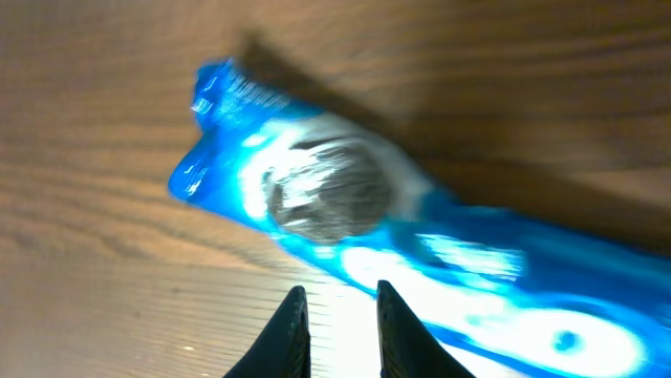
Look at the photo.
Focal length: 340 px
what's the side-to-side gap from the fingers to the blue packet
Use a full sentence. The arm's lateral step to align the jaws with the blue packet is 2.4 inches to the right.
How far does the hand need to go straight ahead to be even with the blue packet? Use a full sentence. Measured along the approach axis, the fingertips are short of the blue packet by 0.3 inches.
